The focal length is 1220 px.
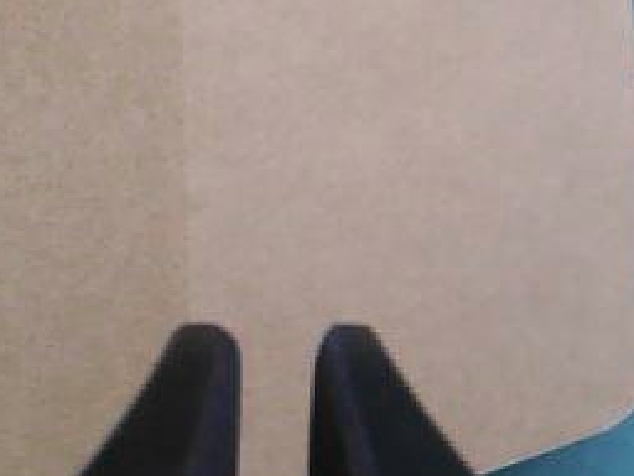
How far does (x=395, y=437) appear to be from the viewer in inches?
3.85

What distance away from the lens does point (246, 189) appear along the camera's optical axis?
11.08 inches

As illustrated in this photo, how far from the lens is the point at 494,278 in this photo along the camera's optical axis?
27.5 cm

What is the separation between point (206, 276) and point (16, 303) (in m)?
0.046

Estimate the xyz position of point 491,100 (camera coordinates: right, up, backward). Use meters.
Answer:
(0.040, 0.031, -0.278)

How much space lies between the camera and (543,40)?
10.97 inches

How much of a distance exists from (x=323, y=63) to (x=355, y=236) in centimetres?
4.1

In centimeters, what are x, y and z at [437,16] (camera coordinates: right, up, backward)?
(2.8, 5.1, -28.1)

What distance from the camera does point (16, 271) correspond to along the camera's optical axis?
28.8 centimetres

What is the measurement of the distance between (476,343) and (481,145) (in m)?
0.044

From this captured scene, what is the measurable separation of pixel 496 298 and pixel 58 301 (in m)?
0.100

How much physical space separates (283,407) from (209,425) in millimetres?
178

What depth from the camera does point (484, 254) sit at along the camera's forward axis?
0.275 metres

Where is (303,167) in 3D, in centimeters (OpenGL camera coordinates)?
(-0.3, 1.6, -28.0)

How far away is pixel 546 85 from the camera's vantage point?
278 mm

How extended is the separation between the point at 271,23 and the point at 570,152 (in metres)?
0.074

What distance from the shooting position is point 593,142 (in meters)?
0.276

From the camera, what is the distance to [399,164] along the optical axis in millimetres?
278
